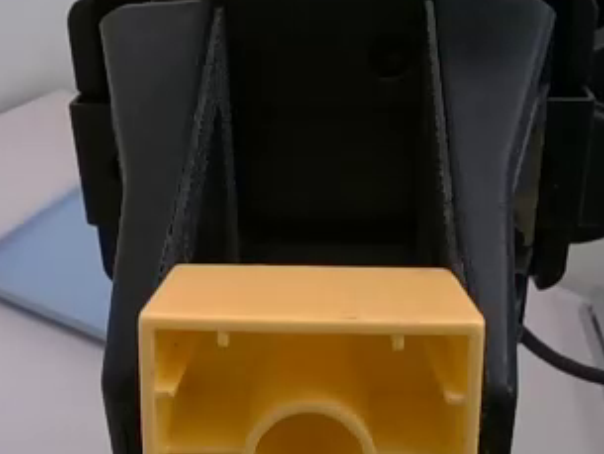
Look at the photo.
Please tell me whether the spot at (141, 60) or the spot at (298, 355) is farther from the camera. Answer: The more distant is the spot at (141, 60).
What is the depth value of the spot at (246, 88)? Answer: Somewhere near 0.138 m.
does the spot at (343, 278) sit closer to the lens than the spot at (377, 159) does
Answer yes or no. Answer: yes
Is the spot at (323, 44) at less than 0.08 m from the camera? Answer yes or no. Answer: no
